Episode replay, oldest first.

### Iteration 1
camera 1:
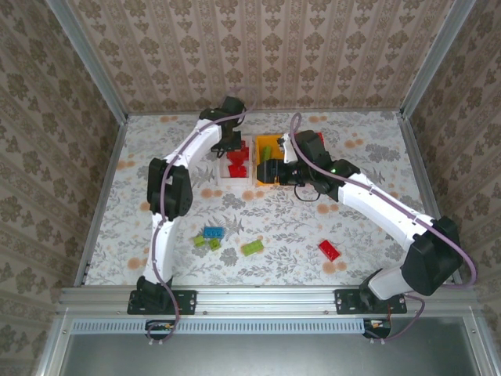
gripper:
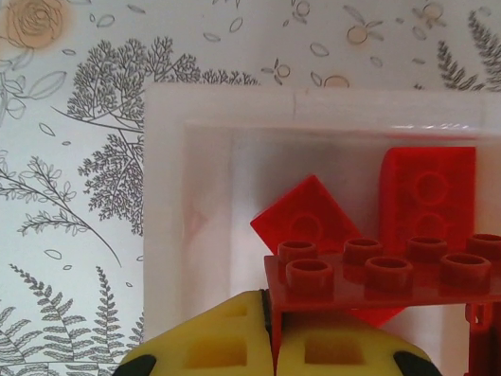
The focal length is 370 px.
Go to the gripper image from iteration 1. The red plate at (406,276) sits 0.067 m from the camera.
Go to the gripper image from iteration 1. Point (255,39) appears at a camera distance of 0.163 m.

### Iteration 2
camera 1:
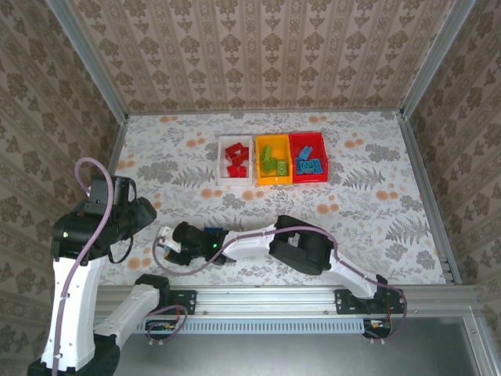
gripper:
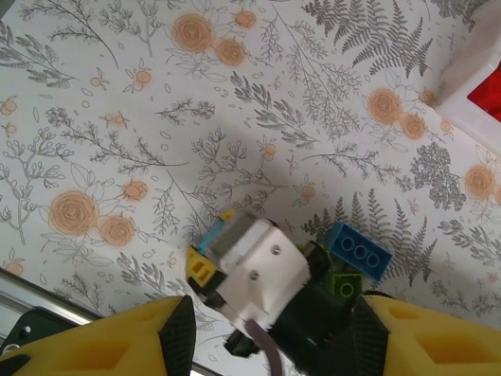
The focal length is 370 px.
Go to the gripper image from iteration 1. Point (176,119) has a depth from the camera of 0.091 m.
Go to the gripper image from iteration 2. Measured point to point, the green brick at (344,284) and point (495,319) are 0.207 m apart.

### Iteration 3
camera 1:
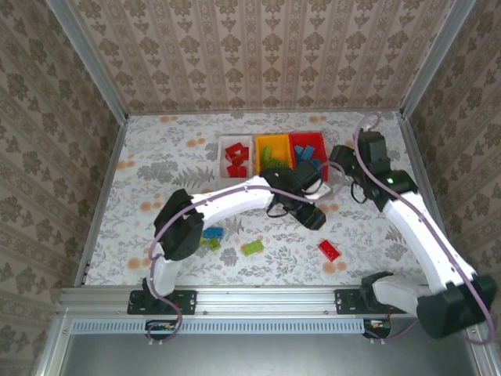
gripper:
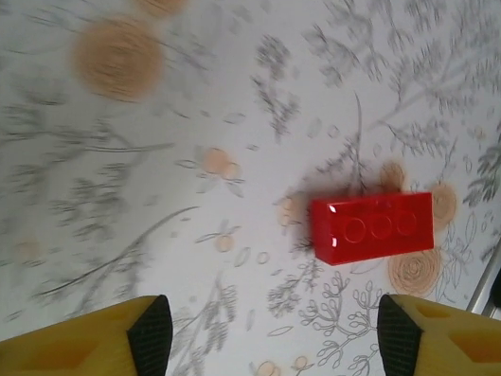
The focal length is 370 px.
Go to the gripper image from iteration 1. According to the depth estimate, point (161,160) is 0.093 m from the camera.
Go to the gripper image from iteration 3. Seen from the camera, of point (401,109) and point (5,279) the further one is point (401,109).
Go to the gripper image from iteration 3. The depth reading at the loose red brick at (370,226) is 0.188 m.
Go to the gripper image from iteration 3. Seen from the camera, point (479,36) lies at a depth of 0.229 m.
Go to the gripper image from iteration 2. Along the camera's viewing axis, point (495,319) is 0.412 m out.
